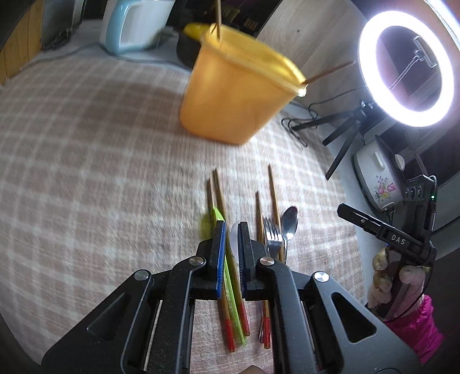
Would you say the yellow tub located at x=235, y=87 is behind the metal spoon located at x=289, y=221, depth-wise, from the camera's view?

No

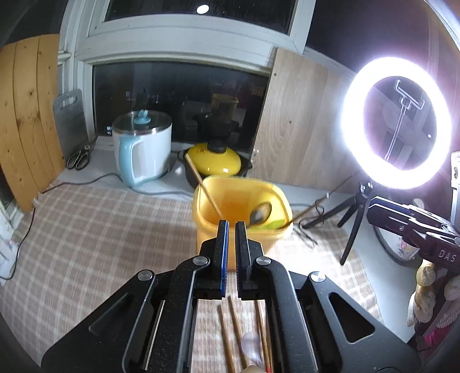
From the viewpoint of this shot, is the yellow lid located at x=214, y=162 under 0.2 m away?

No

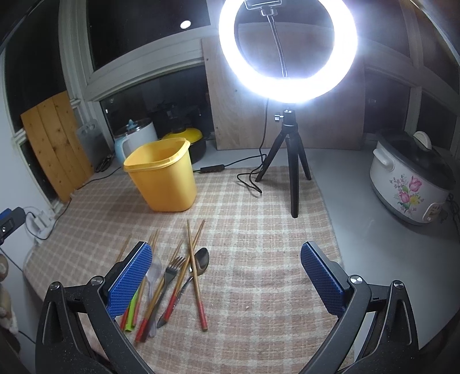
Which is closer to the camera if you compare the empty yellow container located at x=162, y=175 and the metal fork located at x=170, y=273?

The metal fork

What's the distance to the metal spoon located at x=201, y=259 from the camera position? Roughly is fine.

Around 0.29 m

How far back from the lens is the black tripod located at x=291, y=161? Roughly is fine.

Around 0.32 m

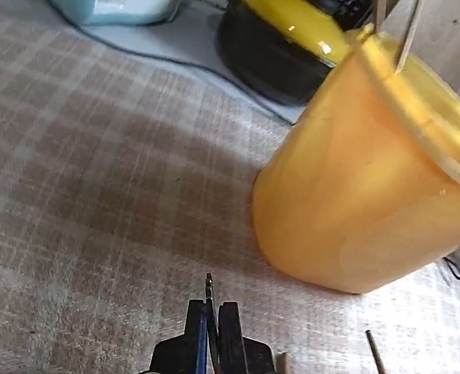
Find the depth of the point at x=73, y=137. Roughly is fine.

Around 0.21 m

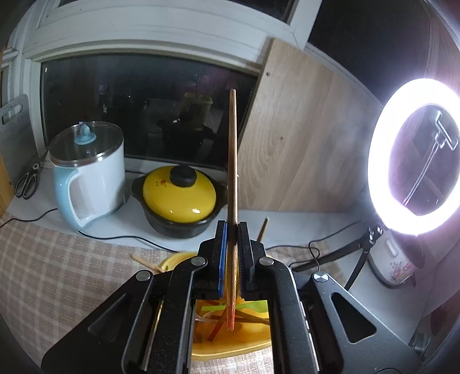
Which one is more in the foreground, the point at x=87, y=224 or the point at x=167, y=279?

The point at x=167, y=279

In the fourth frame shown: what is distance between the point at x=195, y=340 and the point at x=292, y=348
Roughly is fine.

Around 0.13 m

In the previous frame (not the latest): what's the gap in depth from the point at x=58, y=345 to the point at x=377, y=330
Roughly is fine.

Around 0.10 m

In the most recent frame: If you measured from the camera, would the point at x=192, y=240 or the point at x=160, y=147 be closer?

The point at x=192, y=240

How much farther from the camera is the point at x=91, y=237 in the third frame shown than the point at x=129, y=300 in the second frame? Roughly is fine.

0.31 m

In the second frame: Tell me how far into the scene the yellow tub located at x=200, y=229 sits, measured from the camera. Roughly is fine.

Around 0.22 m

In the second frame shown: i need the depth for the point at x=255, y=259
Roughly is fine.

Around 0.08 m

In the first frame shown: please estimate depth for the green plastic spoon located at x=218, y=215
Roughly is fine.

Around 0.20 m

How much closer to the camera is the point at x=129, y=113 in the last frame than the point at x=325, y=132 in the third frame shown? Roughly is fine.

0.15 m

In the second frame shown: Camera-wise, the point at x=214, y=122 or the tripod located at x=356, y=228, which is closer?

The tripod located at x=356, y=228

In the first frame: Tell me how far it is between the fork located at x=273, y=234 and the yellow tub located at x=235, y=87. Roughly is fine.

Around 0.19 m

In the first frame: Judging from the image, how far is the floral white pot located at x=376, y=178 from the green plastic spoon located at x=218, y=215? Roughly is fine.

Around 0.54 m

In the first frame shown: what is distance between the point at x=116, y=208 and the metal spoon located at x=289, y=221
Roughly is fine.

Around 0.23 m

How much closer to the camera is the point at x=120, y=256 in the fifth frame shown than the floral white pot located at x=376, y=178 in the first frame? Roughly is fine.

0.18 m

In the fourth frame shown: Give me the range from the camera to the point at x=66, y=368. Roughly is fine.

Around 0.13 m

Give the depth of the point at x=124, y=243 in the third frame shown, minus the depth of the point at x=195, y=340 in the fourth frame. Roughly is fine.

0.25 m

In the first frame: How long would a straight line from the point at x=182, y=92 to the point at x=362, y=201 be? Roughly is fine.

Around 0.59 m

